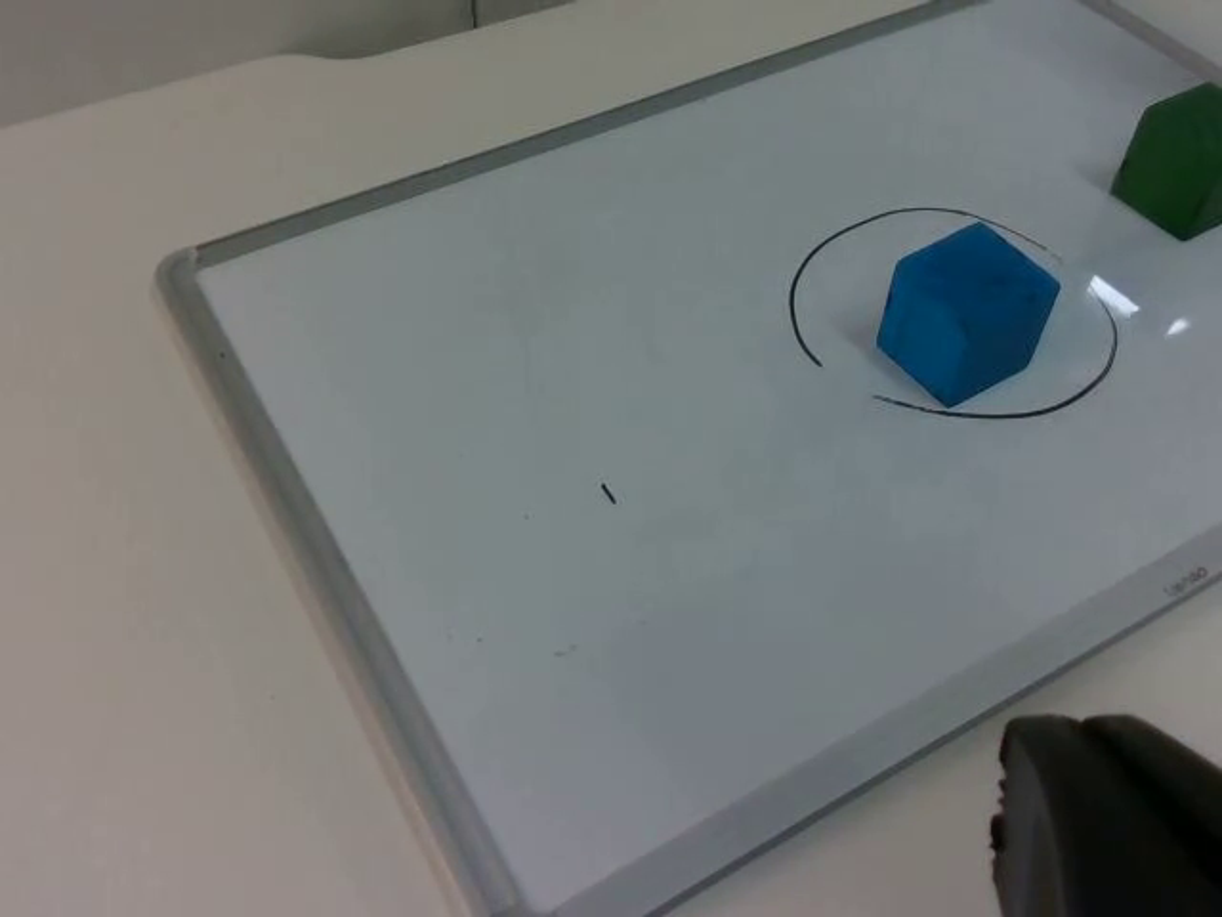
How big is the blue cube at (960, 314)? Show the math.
Real size ≈ 6.7 cm
Edges: (909, 374), (1017, 250)
Apparent size = √((1017 − 909)² + (374 − 250)²) = 164 px
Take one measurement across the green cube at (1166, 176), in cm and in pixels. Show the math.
Real size ≈ 6.3 cm
Edges: (1166, 98), (1166, 230)
Apparent size = 230 − 98 = 132 px
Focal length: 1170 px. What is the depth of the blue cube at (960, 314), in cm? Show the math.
Distance from the camera = focal length × real size ÷ apparent size = 1170 × 6.7 ÷ 164 = 47.8 cm
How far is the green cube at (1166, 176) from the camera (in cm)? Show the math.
Distance from the camera = focal length × real size ÷ apparent size = 1170 × 6.3 ÷ 132 = 55.8 cm
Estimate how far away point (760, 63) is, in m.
0.691
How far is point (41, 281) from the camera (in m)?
0.569
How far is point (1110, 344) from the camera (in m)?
0.538
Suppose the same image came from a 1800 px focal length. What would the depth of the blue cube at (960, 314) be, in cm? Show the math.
Distance from the camera = focal length × real size ÷ apparent size = 1800 × 6.7 ÷ 164 = 73.5 cm
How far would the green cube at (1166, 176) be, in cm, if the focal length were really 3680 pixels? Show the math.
Distance from the camera = focal length × real size ÷ apparent size = 3680 × 6.3 ÷ 132 = 175.6 cm
